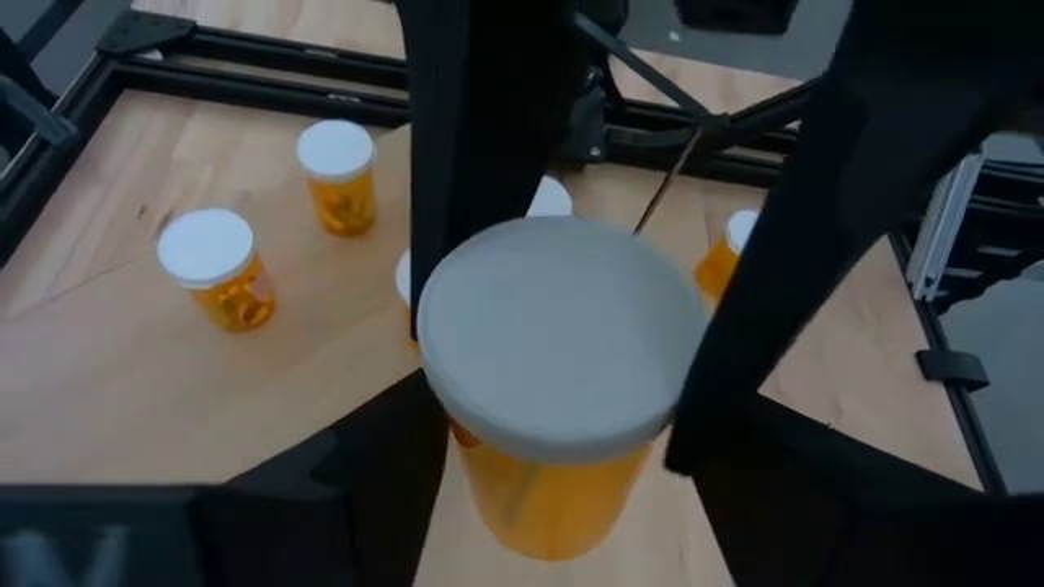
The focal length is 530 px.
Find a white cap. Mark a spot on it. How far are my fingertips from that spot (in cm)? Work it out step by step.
Where the fingertips would meet: pixel (574, 390), depth ≈ 11.0 cm
White cap: pixel (563, 320), depth ≈ 8.1 cm
Ahead = object depth − fingertip depth = 8.1 − 11.0 = -2.9 cm
Right of the fingertips ≈ -0.4 cm
Down from the fingertips ≈ -1.6 cm
Total distance = √(ahead² + right² + down²) = √((-2.9)² + (-0.4)² + (-1.6)²) = 3.3 cm
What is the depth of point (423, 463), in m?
0.08
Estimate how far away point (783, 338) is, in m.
0.07
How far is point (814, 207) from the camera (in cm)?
6.3
